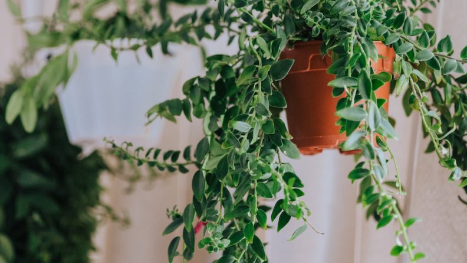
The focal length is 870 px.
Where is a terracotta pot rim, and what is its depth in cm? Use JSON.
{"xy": [322, 41], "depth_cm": 105.9}
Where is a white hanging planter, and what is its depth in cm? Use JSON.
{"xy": [121, 93], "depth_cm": 140.7}
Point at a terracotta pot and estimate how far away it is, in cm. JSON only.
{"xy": [319, 96], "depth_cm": 105.4}
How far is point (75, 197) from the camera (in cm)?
163.3
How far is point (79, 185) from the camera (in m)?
1.643
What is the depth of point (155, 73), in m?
1.408
